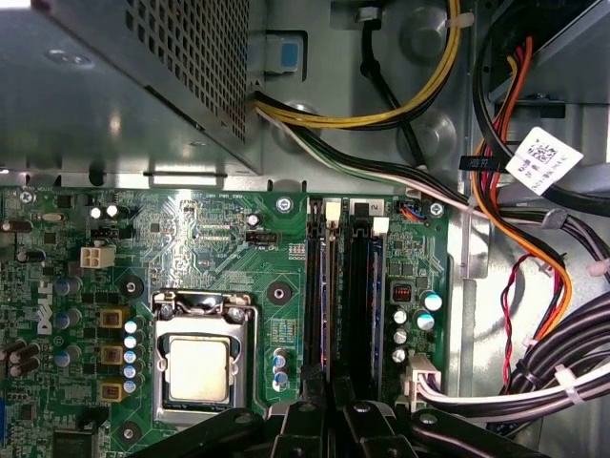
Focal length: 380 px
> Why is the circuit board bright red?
It's green, not red.
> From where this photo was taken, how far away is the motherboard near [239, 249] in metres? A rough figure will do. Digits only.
0.19
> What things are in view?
Motherboard, processor, memory sticks, cables, white label, metal case, black gripper.
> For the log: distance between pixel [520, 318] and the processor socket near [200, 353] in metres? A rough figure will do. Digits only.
0.16
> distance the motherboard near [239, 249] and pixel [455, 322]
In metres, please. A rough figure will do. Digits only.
0.11
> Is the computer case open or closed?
The case is open, with its insides exposed.
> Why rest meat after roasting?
Resting lets the juices settle, so less runs out when you carve it.
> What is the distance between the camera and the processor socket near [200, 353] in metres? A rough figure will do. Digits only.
0.18
